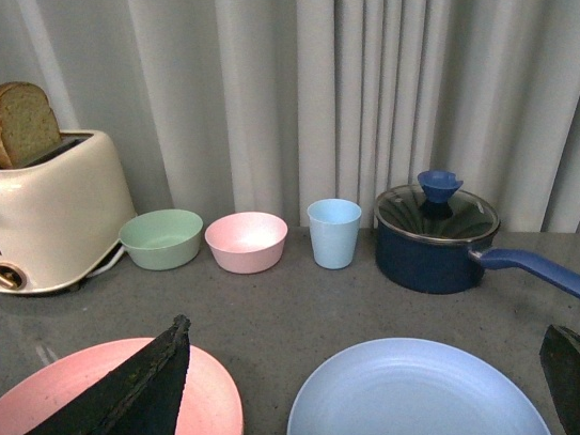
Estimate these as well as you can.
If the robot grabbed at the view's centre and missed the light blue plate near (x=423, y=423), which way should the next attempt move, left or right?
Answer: right
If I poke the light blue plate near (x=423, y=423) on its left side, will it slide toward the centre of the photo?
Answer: no
